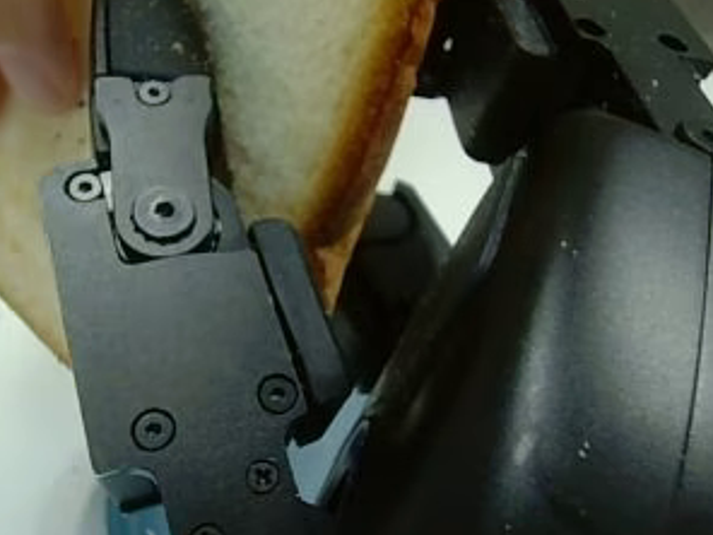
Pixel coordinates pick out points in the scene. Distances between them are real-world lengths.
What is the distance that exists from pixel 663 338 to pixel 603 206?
14 mm

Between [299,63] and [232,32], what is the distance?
0.41 inches

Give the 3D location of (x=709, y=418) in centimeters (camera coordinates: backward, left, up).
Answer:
(-5.9, -2.8, -1.2)

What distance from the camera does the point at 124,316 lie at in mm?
72

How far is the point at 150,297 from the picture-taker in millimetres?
73

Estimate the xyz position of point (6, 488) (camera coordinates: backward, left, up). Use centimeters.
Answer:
(-20.6, 10.2, -6.4)

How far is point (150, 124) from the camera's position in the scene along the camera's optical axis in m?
0.08

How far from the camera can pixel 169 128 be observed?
3.20 inches

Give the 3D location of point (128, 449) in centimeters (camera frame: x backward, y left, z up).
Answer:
(-6.8, 2.2, -1.7)

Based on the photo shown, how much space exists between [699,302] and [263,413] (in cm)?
4.1

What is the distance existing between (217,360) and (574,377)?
0.03 m

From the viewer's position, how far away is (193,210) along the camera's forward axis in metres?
0.08

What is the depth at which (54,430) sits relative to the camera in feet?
0.72

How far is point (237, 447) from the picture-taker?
0.227 ft

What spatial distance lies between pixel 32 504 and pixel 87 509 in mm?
16

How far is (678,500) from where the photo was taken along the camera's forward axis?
55 mm

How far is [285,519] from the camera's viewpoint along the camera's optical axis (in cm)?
6.7
